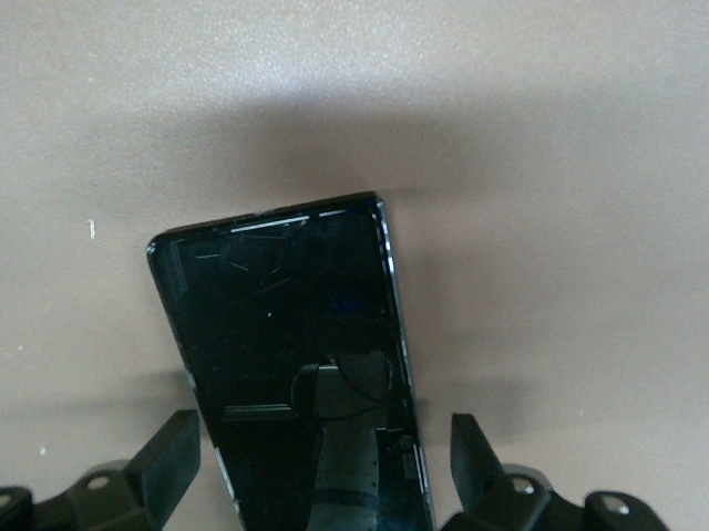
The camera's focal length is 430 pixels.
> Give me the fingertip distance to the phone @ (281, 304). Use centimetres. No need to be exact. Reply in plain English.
The distance from the fingertips to the phone @ (281, 304) is 6 cm.
